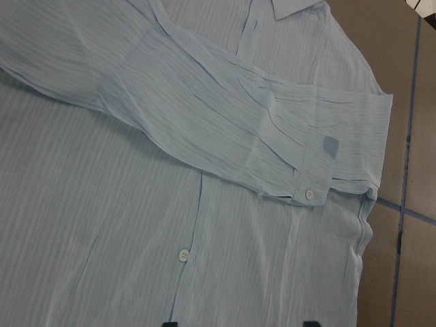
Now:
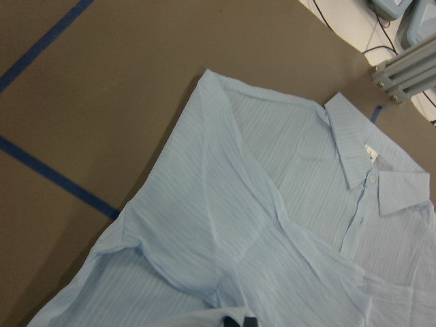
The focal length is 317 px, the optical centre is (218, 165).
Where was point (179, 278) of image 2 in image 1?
[50, 87]
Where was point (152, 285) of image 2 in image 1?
[18, 98]
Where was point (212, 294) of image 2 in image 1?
[95, 100]
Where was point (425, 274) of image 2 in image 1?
[327, 73]
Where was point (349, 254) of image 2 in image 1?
[246, 57]
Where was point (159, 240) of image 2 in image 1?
[12, 48]
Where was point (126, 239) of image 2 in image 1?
out of view
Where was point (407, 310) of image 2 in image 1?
[312, 106]
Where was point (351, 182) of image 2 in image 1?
out of view
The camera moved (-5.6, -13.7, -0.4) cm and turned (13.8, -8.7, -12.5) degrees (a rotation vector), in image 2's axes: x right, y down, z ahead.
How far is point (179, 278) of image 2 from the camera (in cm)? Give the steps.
Match in image 1: (50, 87)
Lens distortion: small
Corrected for the turn = (50, 87) rotated by (-13.8, 8.7, 12.5) degrees = (123, 141)
Shift in y = 141 - 278 = -137 px
Pixels from centre = 141 - 165 = -24 px
Depth = (focal length * move down - pixels from centre * move ahead) / shift = (317 * (-13.7) - (-24) * (-0.4)) / (-137) = (-4342.9 - 9.6) / (-137) = -4352.5 / (-137) = 31.8 cm
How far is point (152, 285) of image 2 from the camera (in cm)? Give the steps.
Match in image 1: (18, 98)
Lens distortion: small
Corrected for the turn = (18, 98) rotated by (-13.8, 8.7, 12.5) degrees = (94, 145)
Shift in y = 145 - 285 = -140 px
Pixels from centre = 145 - 165 = -20 px
Depth = (focal length * move down - pixels from centre * move ahead) / shift = (317 * (-13.7) - (-20) * (-0.4)) / (-140) = (-4342.9 - 8) / (-140) = -4350.9 / (-140) = 31.1 cm
